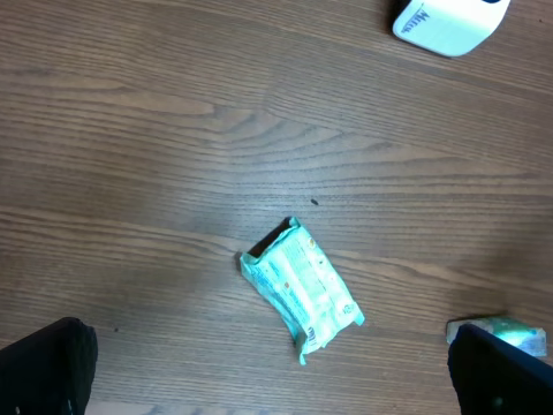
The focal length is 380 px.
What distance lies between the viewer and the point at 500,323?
39.1 cm

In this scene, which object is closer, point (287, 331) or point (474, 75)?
point (287, 331)

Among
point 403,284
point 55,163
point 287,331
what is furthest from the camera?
point 403,284

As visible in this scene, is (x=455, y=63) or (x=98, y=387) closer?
(x=98, y=387)

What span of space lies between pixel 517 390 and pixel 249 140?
314mm

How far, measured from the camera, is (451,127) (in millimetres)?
409

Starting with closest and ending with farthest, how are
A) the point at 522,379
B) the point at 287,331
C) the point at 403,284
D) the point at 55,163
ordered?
the point at 522,379 → the point at 55,163 → the point at 287,331 → the point at 403,284

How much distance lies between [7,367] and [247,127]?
0.313 metres

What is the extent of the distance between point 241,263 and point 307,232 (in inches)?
2.63

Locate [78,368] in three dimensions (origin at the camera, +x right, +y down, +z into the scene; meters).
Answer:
(-0.050, 0.041, 0.093)

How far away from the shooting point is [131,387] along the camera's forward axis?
33.5cm

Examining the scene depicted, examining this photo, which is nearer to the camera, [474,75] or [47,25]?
[47,25]

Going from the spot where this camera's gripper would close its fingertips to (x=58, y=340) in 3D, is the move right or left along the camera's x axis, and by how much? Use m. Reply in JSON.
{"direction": "left", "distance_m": 0.047}

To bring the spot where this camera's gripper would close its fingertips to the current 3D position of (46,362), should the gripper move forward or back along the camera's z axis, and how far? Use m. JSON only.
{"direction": "back", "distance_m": 0.017}

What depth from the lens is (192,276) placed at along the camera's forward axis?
13.70 inches

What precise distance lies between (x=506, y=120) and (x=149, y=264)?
0.414 m

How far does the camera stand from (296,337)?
361mm

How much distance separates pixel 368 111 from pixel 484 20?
131mm

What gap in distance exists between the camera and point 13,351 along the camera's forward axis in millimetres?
71

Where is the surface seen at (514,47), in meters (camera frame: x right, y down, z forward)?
(0.272, -0.182, 0.428)

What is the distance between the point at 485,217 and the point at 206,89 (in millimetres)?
328

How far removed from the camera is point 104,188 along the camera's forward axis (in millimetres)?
332

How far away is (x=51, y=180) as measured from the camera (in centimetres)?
32.3

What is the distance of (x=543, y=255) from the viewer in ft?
1.419

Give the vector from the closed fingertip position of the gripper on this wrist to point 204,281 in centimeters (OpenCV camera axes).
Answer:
(-6.5, 3.6, 25.5)

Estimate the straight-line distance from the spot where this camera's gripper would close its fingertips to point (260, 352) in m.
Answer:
0.286

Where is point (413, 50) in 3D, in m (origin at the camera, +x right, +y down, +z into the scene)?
(0.146, -0.168, 0.400)
